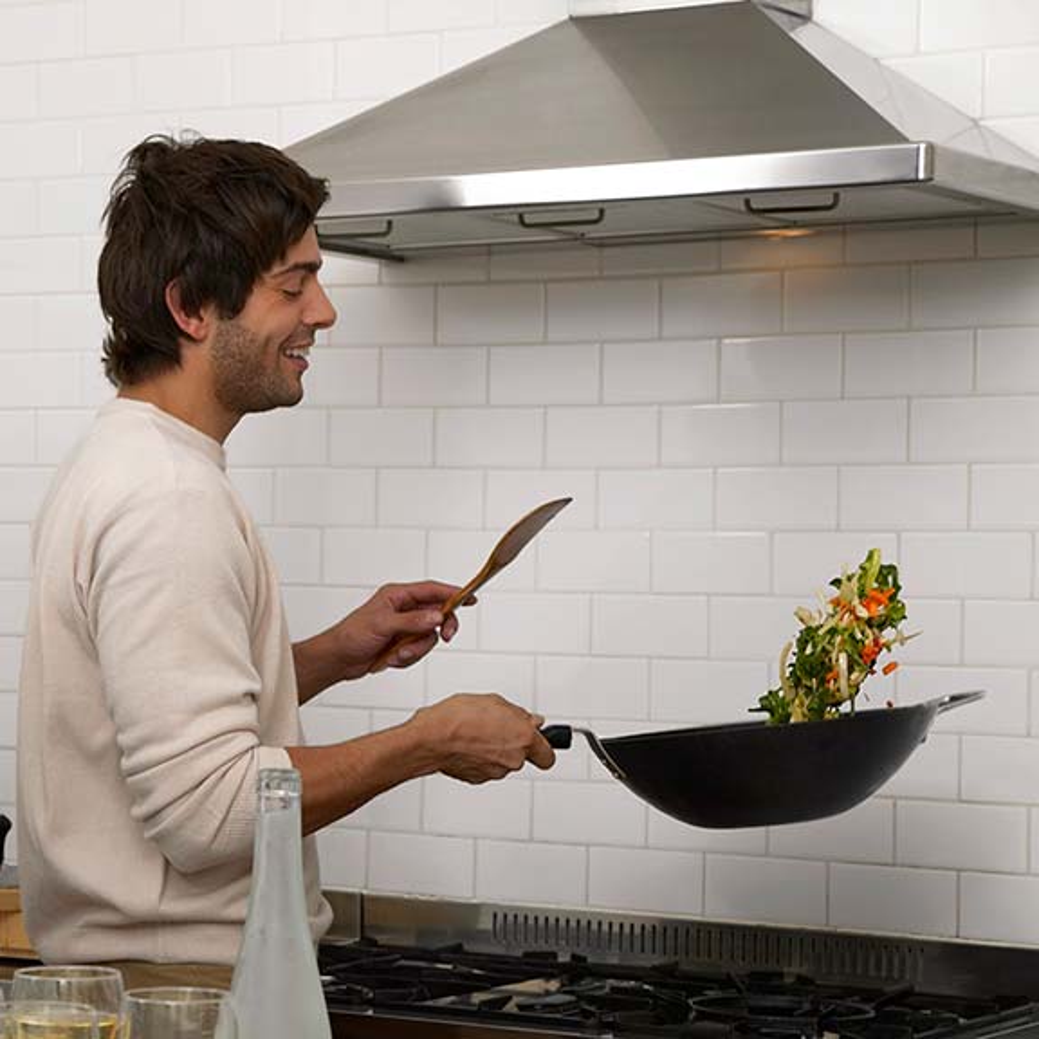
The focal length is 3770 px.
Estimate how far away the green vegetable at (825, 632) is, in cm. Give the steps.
Opposite edges: (752, 712), (898, 573)
True size ≈ 21.7 cm
Size in the image = √((898 − 752)² + (712 − 573)²) = 202 px
Distance from the camera = focal length × true size ÷ size in the image = 3770 × 21.7 ÷ 202 = 405.0 cm
